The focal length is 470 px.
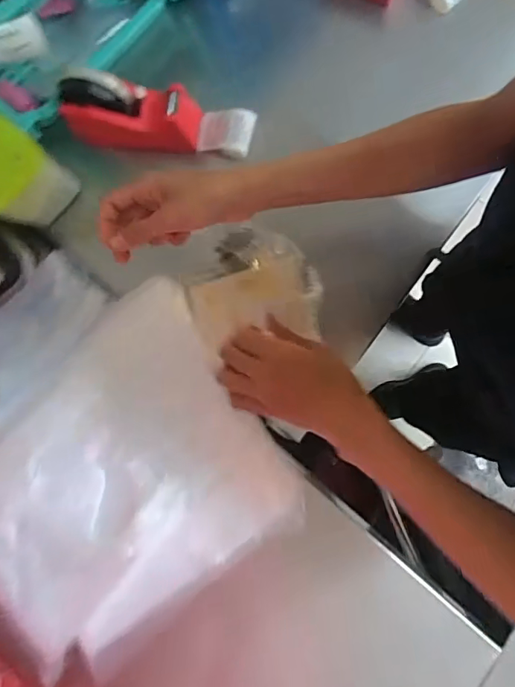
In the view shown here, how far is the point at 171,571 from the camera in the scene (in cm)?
56.7

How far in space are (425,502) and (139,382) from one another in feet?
1.15

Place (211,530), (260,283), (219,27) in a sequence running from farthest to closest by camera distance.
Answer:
(219,27) > (211,530) > (260,283)

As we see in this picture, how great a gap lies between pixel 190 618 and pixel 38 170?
58.0 cm

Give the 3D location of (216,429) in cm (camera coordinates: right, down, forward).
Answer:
(-4.0, 9.1, 58.8)

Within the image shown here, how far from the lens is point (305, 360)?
378 millimetres

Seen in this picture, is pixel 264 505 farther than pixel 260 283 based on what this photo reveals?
Yes

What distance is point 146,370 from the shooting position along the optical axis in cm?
58.0

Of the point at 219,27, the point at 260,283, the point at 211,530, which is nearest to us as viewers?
the point at 260,283

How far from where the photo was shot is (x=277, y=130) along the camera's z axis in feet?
2.47

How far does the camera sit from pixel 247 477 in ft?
1.92

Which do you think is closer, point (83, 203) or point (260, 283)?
point (260, 283)

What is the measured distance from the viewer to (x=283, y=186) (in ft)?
1.21

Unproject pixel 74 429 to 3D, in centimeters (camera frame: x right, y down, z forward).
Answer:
(-19.2, 8.2, 57.4)

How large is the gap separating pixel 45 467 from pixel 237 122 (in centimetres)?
45.2

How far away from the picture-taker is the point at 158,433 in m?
0.58

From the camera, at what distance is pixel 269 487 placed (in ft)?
1.92

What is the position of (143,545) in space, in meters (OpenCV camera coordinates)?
(-0.109, 0.197, 0.557)

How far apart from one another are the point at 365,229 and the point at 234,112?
9.25 inches

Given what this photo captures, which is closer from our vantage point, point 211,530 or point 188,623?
point 211,530

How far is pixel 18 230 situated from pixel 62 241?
5.1 cm

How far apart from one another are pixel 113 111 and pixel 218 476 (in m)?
0.45

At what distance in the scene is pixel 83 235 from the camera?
2.155 feet
